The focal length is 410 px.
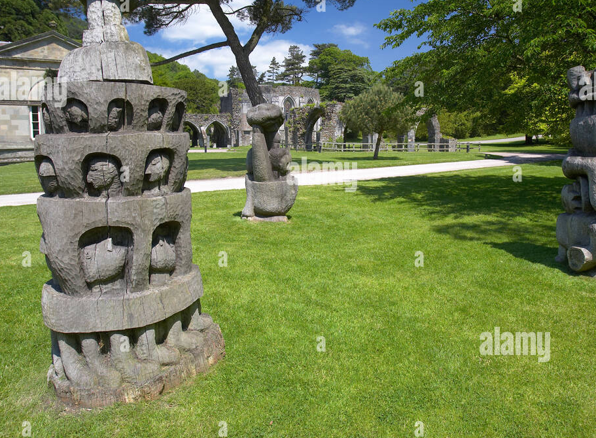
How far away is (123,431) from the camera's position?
291cm

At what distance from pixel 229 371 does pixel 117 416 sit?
0.87 metres

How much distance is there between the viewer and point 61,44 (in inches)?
1064

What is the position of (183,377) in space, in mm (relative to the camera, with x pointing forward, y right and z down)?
(3414, -906, 1265)

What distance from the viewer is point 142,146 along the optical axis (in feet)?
10.1

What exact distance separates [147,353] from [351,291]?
2.58 m

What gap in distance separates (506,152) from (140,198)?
33839 mm

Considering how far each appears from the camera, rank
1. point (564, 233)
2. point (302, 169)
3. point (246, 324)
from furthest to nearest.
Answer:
point (302, 169), point (564, 233), point (246, 324)

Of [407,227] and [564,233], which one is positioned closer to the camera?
[564,233]

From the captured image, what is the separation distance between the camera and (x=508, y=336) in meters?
3.93

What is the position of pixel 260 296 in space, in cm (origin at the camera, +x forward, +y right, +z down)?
(507, -44, 93)

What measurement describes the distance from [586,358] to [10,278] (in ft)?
21.9

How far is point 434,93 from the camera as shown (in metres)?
11.0

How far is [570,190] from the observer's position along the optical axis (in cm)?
544

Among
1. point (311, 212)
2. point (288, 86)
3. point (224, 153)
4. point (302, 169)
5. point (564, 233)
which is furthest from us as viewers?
point (288, 86)

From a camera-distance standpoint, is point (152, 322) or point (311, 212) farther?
point (311, 212)

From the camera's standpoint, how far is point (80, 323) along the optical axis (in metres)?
3.12

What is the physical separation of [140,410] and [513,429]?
2.62m

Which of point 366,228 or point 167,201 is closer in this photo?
point 167,201

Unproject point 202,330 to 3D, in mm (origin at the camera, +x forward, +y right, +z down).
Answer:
(3828, -852, 1003)

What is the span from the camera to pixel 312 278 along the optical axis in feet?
18.4

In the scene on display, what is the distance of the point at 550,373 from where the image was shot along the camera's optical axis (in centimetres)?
338

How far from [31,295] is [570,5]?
34.4 ft
